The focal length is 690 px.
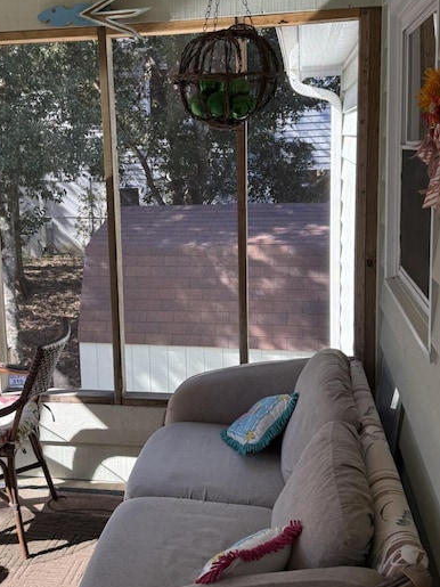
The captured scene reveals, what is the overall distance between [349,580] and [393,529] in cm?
19

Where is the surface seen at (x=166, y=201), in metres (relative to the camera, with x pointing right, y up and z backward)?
(-0.27, 0.47, -3.45)

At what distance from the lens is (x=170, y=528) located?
2.28 metres

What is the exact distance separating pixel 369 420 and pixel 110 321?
164cm

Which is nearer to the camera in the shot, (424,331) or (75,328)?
(424,331)

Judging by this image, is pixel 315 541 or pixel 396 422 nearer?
pixel 315 541

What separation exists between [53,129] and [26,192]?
0.36 meters

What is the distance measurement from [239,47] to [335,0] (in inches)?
32.2

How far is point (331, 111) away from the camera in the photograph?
3.35 m

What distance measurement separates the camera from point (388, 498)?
1.84m

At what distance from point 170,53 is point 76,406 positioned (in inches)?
74.6

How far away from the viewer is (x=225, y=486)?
8.45 ft

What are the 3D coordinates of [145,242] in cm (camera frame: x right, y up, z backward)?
(-39, 27, -352)

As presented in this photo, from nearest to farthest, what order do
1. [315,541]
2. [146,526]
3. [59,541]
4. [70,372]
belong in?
[315,541], [146,526], [59,541], [70,372]

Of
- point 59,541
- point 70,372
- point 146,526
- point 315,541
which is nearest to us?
point 315,541

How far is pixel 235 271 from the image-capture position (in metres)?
3.49

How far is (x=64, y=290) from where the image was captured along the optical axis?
143 inches

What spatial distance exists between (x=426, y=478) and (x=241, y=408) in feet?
3.99

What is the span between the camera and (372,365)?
340 centimetres

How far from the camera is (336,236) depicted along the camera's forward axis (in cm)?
348

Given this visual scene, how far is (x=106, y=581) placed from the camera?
2016mm

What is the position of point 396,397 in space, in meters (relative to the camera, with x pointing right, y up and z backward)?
(0.65, -0.38, -2.63)

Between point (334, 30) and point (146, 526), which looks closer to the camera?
point (146, 526)
